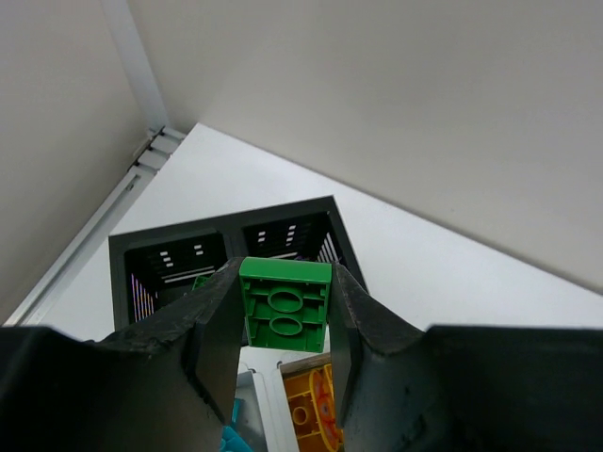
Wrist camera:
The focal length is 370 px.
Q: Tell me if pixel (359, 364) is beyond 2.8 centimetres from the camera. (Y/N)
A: Y
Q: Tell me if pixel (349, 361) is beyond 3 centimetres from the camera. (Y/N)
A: Y
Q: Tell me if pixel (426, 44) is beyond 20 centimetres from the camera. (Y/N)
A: Y
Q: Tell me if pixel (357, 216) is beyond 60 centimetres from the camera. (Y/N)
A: N
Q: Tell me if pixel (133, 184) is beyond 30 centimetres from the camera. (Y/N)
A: Y
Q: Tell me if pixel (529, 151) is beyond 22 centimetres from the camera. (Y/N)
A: Y
